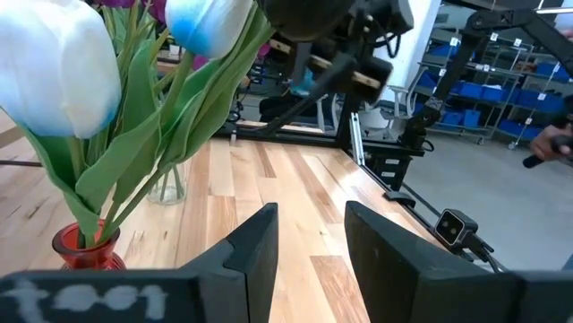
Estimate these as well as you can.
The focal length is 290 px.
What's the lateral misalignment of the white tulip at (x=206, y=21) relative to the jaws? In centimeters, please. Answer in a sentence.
Compared with the fingertips, the white tulip at (x=206, y=21) sits off to the side by 4.0 centimeters to the left.

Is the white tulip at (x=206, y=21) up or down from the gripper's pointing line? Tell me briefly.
Go up.

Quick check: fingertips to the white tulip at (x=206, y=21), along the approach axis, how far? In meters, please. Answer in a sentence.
For the fingertips to be even with the white tulip at (x=206, y=21), the arm must advance 0.020 meters.

